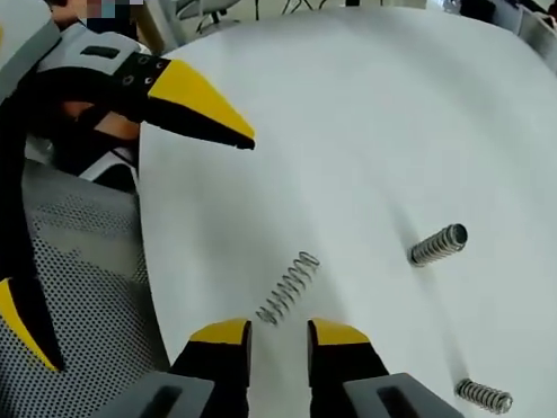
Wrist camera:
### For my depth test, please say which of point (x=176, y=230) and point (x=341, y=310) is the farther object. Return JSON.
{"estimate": "point (x=176, y=230)"}

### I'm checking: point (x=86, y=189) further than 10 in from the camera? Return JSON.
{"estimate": false}

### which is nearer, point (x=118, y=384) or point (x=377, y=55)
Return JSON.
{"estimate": "point (x=118, y=384)"}

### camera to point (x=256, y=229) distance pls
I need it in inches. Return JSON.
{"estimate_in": 6.7}

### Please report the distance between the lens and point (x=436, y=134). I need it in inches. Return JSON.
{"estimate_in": 7.4}

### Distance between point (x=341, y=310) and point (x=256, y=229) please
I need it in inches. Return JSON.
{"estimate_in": 3.2}

